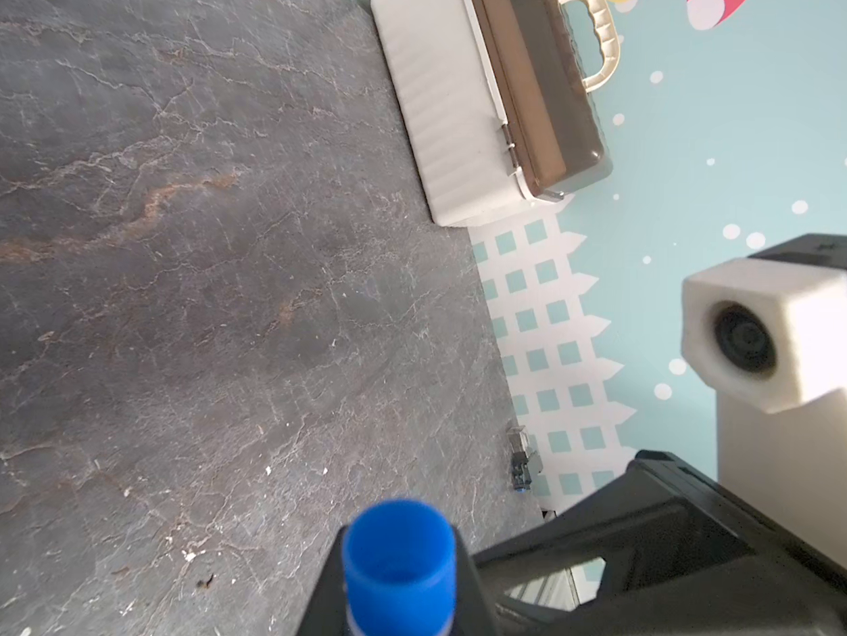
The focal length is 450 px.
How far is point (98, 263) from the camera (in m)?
0.24
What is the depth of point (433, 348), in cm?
52.0
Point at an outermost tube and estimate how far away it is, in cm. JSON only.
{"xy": [397, 547], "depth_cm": 6.7}
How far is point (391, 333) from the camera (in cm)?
45.4
